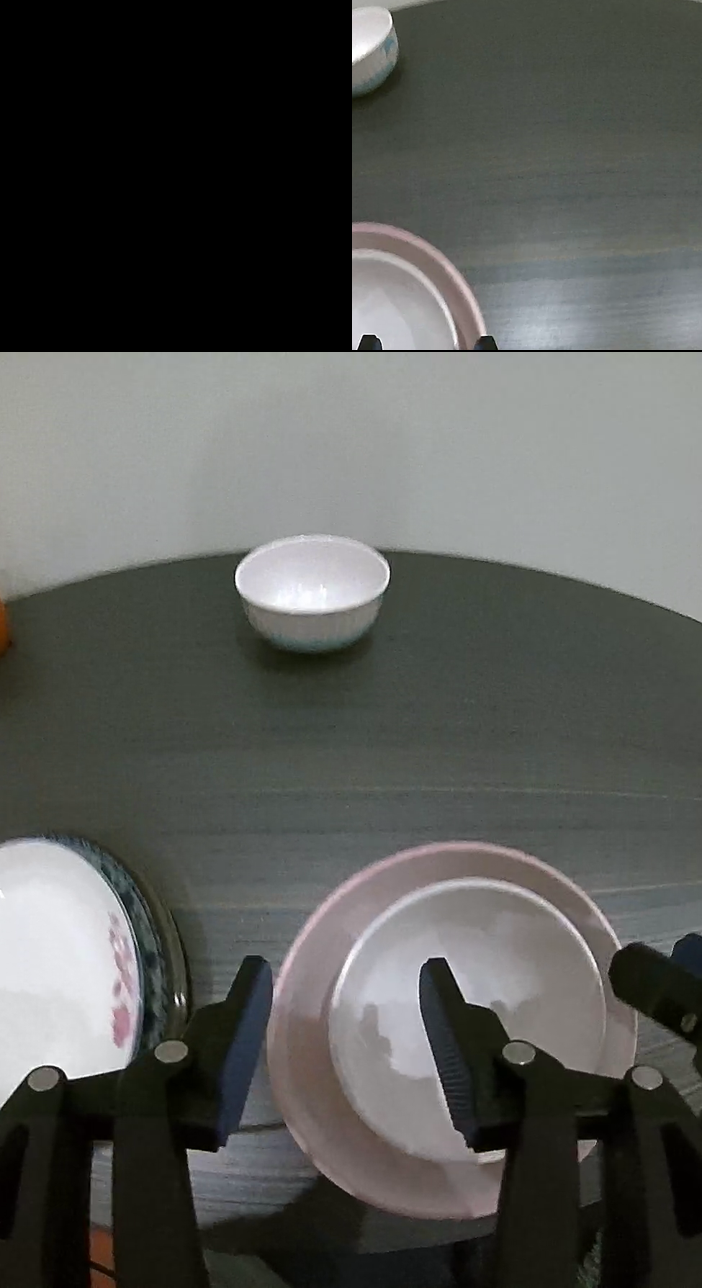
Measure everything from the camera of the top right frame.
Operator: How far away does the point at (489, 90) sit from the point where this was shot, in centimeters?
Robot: About 31.2 cm.
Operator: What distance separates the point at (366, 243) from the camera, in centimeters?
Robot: Roughly 13.8 cm.
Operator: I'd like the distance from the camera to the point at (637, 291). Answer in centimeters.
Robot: Estimated at 21.9 cm.
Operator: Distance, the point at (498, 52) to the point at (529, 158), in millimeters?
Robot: Roughly 138 mm.
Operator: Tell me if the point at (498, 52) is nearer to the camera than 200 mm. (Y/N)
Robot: N
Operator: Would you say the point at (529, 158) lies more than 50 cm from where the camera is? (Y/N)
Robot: N
